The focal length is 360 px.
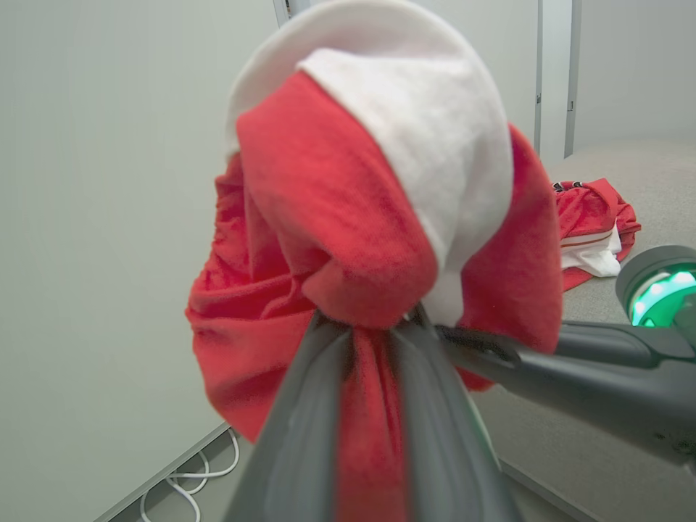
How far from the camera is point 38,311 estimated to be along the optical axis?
501mm

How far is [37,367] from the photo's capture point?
51.4 cm

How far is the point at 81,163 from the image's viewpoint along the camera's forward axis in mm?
493

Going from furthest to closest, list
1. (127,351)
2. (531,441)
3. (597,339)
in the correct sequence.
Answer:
(127,351), (531,441), (597,339)

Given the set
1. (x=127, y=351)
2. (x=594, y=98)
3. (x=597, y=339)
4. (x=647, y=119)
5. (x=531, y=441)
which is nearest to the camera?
(x=597, y=339)

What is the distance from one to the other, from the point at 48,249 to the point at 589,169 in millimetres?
1023

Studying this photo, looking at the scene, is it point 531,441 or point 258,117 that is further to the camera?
point 531,441

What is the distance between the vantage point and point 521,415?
0.43 meters

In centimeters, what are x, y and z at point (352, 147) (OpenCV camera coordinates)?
(0.1, -2.2, 6.9)

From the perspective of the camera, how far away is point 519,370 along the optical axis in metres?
0.10

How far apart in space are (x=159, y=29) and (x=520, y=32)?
113.6 centimetres

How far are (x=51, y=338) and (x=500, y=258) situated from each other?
0.63 meters

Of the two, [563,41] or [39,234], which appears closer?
[39,234]

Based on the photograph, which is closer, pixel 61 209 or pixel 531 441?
pixel 531 441

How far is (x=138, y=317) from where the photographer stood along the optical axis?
0.59 m

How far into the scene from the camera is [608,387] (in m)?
0.09

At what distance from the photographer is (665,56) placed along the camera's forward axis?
90.9 cm

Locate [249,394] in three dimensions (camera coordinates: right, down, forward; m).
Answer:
(-0.029, 0.040, 0.110)

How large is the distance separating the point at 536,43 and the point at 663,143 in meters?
0.63

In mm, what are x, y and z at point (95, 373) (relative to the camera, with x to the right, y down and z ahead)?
(-383, 172, 565)

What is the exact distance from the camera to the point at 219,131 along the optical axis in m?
0.60

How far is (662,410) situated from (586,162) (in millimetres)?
931

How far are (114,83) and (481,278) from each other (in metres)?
0.59
